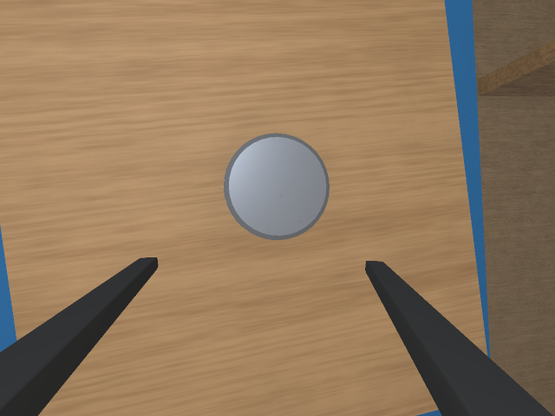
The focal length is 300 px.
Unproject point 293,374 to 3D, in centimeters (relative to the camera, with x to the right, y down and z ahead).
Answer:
(1.4, 15.1, 26.7)

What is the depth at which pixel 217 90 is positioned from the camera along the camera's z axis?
10.15 inches

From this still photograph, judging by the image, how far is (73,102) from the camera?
0.789ft

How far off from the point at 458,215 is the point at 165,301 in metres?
0.287

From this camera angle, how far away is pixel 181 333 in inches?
9.92

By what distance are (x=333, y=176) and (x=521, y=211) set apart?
5.057 ft

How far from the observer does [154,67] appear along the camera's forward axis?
250 millimetres

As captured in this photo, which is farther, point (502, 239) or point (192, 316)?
point (502, 239)

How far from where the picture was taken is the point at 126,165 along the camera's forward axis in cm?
24.6

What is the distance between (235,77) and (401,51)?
16.2 cm

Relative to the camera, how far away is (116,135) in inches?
9.65

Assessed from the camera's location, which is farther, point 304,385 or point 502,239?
point 502,239

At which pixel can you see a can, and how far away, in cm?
(276, 186), 23.0 cm

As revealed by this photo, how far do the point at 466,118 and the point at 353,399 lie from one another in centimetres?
29.5

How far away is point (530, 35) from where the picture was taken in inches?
54.50

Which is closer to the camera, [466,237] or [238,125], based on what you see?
[238,125]

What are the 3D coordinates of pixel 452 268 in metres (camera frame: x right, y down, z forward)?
(0.172, 0.059, 0.291)

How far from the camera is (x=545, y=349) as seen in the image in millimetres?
1386
